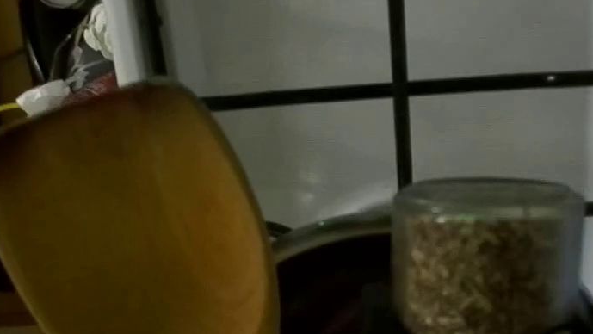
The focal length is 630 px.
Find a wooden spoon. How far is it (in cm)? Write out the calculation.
Location: (134, 246)
Edge pixels: (29, 307), (252, 196)
Span in the image = √((252 - 29)² + (307 - 196)²) = 249 px
Physical span ≈ 6.8 cm
Distance = focal length · physical span / span in the image = 630 · 6.8 / 249 = 17.2 cm
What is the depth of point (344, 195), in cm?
33.9
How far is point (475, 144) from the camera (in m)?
0.327
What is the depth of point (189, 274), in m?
0.183
